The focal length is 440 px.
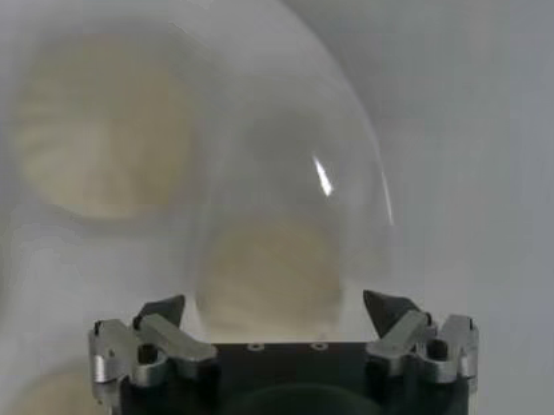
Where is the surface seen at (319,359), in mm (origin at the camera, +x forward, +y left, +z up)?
(156, -15, -53)

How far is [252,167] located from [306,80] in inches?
2.06

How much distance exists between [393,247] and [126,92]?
0.168 meters

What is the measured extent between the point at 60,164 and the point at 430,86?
22.3 centimetres

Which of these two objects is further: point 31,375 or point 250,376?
point 31,375

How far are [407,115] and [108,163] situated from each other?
181mm

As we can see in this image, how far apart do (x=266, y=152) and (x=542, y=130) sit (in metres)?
0.218

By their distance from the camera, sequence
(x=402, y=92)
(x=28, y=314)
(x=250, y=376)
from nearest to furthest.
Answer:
(x=250, y=376)
(x=28, y=314)
(x=402, y=92)

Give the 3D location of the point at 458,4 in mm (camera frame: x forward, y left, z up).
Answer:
(287, -117, 131)

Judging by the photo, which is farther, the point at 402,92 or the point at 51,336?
the point at 402,92

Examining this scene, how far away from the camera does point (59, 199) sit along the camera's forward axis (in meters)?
0.201

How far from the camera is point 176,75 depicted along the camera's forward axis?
0.212 metres

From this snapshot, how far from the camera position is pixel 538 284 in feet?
1.105

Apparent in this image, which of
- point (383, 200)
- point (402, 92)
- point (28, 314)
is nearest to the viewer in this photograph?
point (28, 314)

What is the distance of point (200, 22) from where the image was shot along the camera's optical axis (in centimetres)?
20.6

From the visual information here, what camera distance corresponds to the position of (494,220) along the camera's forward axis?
12.33 inches

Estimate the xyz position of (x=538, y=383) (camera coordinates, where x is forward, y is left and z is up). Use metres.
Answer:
(0.347, -0.202, -0.136)

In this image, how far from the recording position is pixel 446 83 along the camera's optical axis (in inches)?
11.32

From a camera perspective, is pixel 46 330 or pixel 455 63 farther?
pixel 455 63

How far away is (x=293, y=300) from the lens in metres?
0.263

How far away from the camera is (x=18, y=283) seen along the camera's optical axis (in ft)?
0.648

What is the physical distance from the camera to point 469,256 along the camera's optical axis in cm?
30.6

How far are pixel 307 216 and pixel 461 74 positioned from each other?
14.7 centimetres
